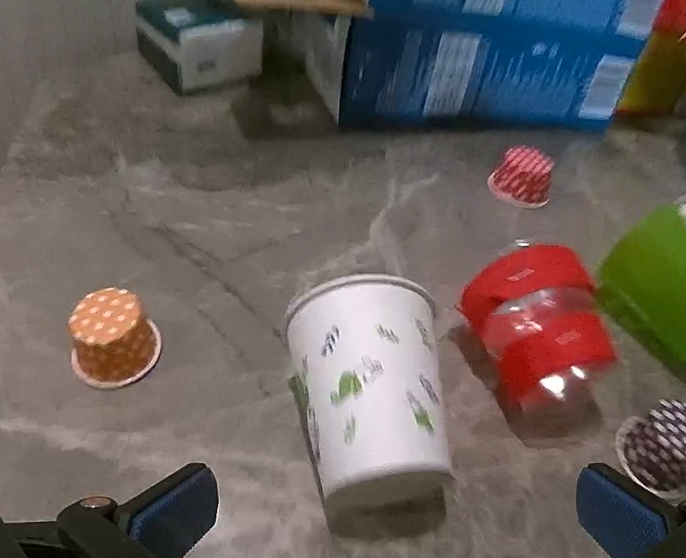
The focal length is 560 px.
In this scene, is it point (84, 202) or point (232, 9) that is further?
point (232, 9)

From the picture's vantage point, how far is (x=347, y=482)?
0.19 meters

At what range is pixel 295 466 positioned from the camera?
237 mm

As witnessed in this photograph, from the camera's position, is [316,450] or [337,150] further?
[337,150]

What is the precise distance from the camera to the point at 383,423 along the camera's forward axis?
0.644 ft

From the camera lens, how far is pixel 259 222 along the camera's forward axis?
1.171 ft

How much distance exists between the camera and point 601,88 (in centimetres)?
50.5

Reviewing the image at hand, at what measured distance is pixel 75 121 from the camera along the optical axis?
444 millimetres

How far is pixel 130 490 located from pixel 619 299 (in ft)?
1.04

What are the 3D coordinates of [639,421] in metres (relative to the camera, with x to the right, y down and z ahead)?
(0.153, 0.072, 0.252)

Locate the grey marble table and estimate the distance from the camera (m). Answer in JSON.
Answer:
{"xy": [156, 229], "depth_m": 0.345}

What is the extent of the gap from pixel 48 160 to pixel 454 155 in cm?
33.2

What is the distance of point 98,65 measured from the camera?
53.7 cm

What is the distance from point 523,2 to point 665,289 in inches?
10.76

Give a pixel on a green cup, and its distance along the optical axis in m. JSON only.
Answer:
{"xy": [667, 281], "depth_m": 0.286}

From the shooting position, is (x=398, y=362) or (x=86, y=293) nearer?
(x=398, y=362)

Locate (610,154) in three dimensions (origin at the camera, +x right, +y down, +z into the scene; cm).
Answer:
(26.5, -13.2, 50.4)

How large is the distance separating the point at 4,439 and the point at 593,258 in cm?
38.7

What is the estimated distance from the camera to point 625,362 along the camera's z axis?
30.2 centimetres
